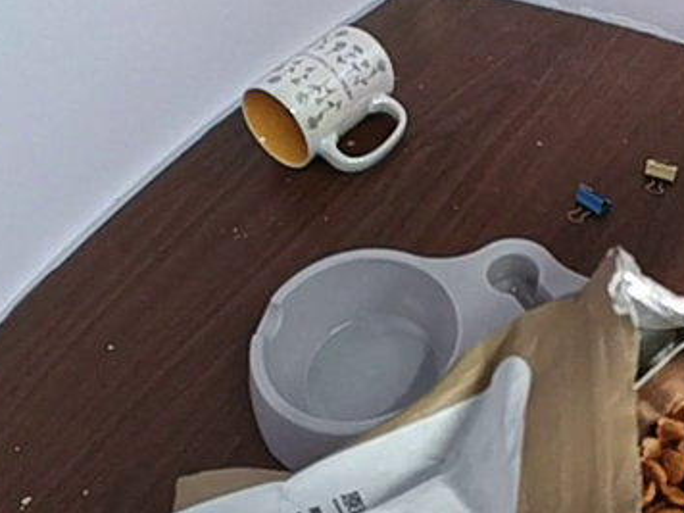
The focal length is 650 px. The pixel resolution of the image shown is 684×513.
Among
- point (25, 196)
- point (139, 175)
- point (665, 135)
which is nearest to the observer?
point (665, 135)

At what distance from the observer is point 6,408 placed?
48.2cm

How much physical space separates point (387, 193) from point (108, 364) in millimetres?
267

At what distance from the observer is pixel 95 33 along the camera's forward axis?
1.850ft

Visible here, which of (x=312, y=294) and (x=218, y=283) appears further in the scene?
(x=218, y=283)

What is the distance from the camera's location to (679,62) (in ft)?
1.980

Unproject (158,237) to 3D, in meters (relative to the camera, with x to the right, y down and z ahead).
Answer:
(-0.167, -0.019, 0.575)

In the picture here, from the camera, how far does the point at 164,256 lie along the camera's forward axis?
555 millimetres

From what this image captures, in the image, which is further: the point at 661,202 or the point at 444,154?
the point at 444,154

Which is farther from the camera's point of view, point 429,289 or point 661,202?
point 661,202

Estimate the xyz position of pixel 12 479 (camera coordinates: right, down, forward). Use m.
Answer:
(-0.258, 0.160, 0.434)

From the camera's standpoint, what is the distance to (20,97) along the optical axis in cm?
52.9

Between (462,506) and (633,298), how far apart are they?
53 mm

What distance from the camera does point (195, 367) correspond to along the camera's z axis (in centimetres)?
46.5

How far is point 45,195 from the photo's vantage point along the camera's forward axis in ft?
1.903

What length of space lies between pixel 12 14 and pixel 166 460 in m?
0.395

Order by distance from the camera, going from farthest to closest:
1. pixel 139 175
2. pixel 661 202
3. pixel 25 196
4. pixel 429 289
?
1. pixel 139 175
2. pixel 25 196
3. pixel 661 202
4. pixel 429 289

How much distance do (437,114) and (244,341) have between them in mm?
290

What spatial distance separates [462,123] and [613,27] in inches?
9.98

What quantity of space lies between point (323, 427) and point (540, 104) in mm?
393

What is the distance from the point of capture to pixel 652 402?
129 millimetres

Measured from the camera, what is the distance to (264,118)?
0.586 m

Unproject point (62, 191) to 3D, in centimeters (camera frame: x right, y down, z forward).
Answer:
(-27.3, -6.7, 59.3)
